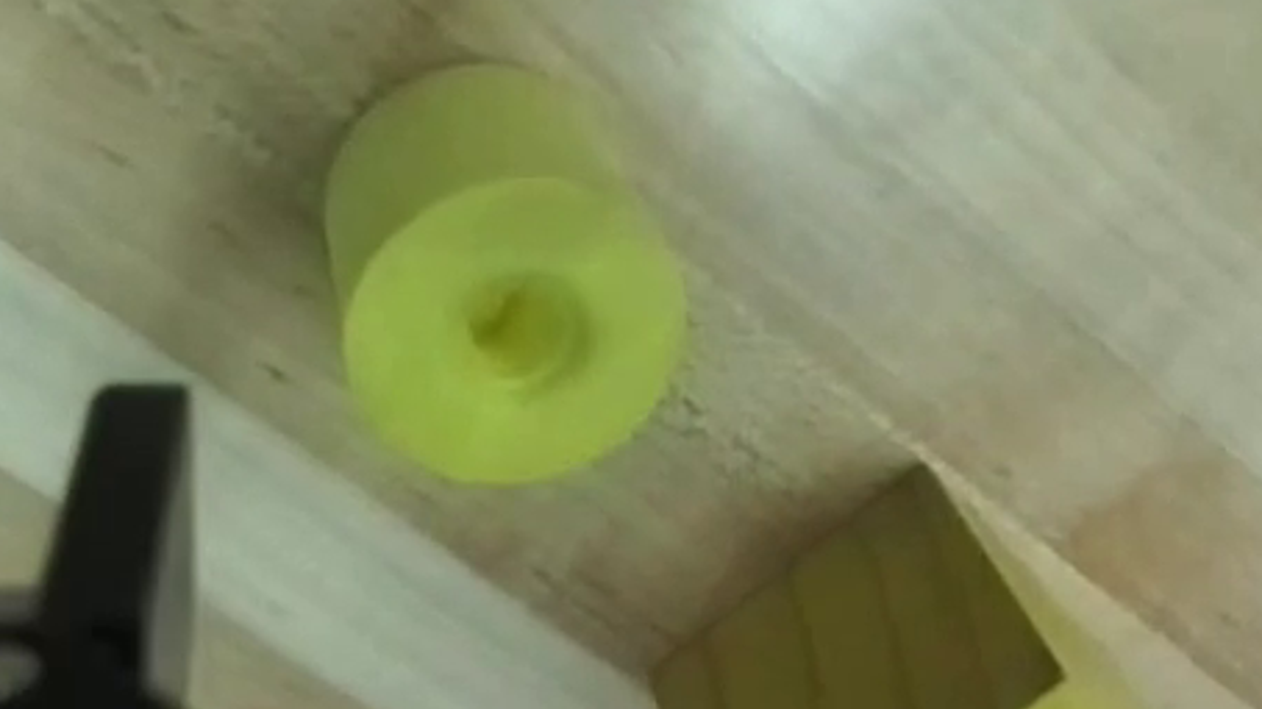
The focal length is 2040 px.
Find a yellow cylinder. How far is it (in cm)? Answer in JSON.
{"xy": [510, 296], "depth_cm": 22.7}
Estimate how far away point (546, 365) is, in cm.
22.4
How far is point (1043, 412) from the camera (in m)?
0.28
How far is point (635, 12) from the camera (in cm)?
24.7
